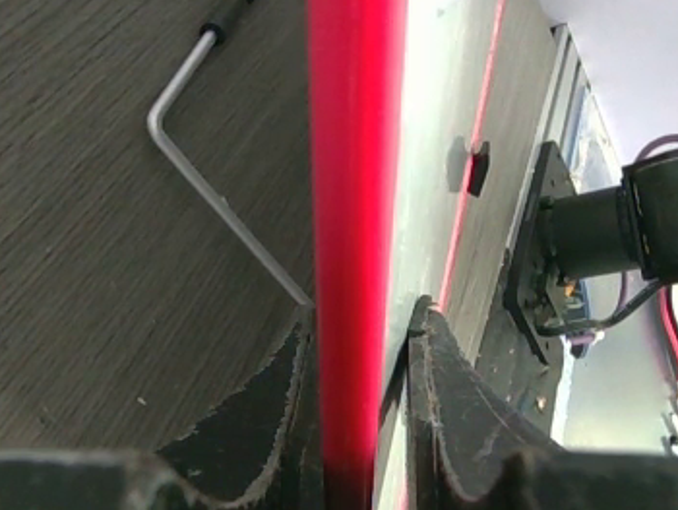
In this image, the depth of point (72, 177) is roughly nine inches.
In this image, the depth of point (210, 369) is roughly ten inches.
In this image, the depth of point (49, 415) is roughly eight inches.
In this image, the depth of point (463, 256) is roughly eighteen inches.
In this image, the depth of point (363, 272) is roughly three inches.
